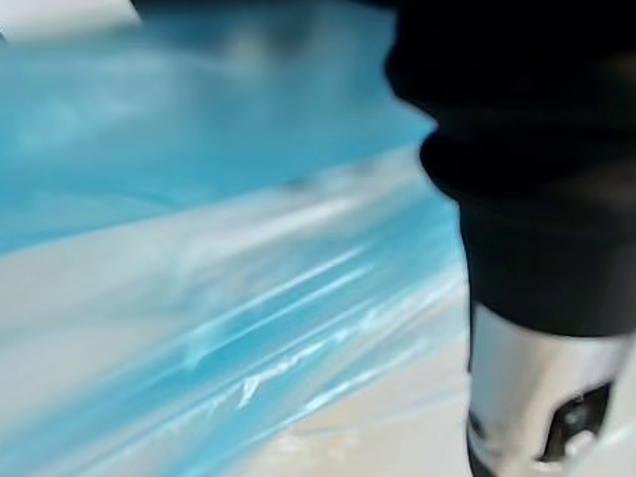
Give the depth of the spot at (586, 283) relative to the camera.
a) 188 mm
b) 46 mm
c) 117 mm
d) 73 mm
d
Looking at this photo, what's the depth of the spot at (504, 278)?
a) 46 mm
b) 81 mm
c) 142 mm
b
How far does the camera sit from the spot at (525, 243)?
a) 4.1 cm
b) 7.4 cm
b
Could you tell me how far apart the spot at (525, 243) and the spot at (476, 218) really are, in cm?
1.0 cm
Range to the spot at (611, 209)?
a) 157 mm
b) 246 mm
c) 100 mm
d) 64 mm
d
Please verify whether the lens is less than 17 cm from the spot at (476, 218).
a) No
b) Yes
b
